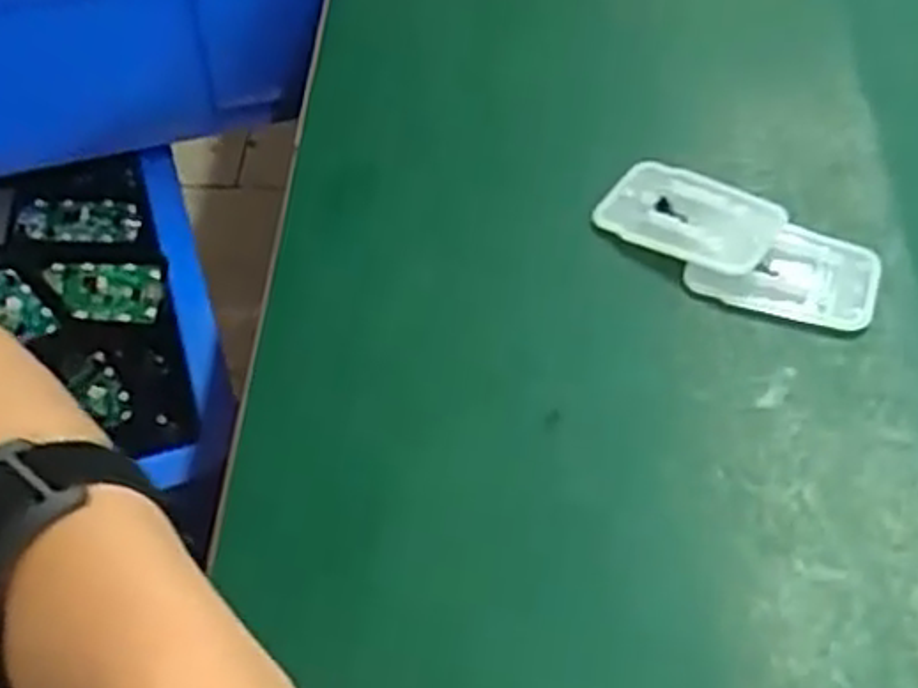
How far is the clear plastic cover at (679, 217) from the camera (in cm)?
43.5
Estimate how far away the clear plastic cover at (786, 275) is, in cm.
41.8
